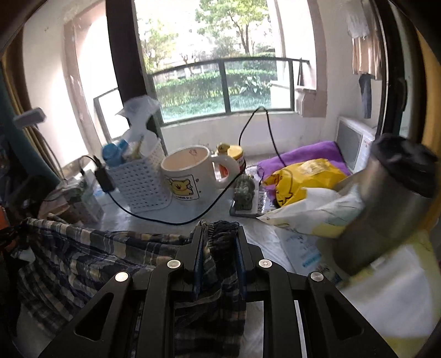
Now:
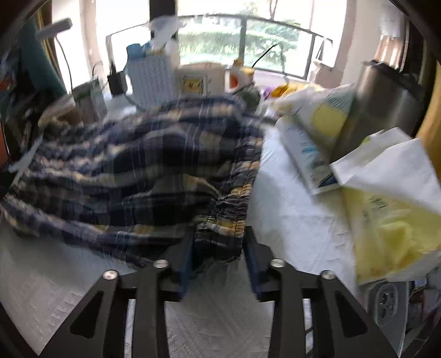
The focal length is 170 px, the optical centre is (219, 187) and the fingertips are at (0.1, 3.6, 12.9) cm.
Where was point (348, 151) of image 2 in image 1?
[353, 261]
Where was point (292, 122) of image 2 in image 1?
[291, 232]
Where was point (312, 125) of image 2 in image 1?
[313, 233]
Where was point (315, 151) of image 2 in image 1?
[317, 258]
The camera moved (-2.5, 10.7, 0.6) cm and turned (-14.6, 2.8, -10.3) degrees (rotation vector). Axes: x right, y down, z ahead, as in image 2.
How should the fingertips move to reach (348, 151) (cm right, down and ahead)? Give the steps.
In image 1: (353, 261)
Lens distortion: too large to triangulate
Depth ≈ 15.7 cm
Right of the camera ≈ 15.6 cm
Down from the camera ≈ -4.4 cm
From the fingertips = (right, down, depth) − fingertips = (15.6, -4.4, 15.7) − (0.1, 3.6, 12.9) = (15.5, -8.0, 2.8) cm
Is that point where the fingertips would close? no
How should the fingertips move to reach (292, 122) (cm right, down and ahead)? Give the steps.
In image 1: (291, 232)
Lens distortion: too large to triangulate
Depth ≈ 20.7 cm
Right of the camera ≈ 10.2 cm
Down from the camera ≈ -9.0 cm
From the fingertips = (right, down, depth) − fingertips = (10.2, -9.0, 20.7) − (0.1, 3.6, 12.9) = (10.1, -12.6, 7.8) cm
Is that point where the fingertips would close? no
